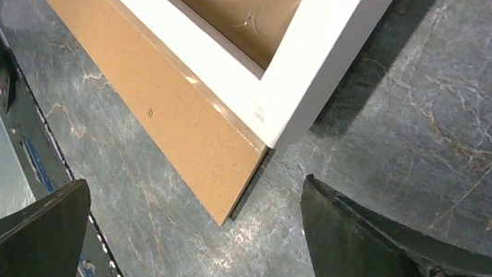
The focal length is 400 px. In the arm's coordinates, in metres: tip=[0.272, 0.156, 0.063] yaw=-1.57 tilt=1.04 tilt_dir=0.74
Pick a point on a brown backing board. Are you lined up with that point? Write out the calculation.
Brown backing board: pixel (215, 157)
Going straight down, the gripper lands at: (287, 162)
Error right in the image ≈ -0.046 m
Error up in the image ≈ -0.005 m
Image right, in the arm's axes = (cos(yaw), sin(yaw)) = (cos(-1.57), sin(-1.57)) = (0.001, -1.000)
Image up, in the arm's axes = (-sin(yaw), cos(yaw)) = (1.000, 0.001)
Move = error right * image right + error up * image up = -0.046 * (0.001, -1.000) + (-0.005) * (1.000, 0.001) = (-0.005, 0.046) m
New position = tip + move = (0.272, 0.156) + (-0.005, 0.046) = (0.267, 0.202) m
Distance to move = sqrt((-0.005)^2 + 0.046^2) = 0.046 m
Lined up (within 0.02 m)? 0.046 >= 0.02, so no
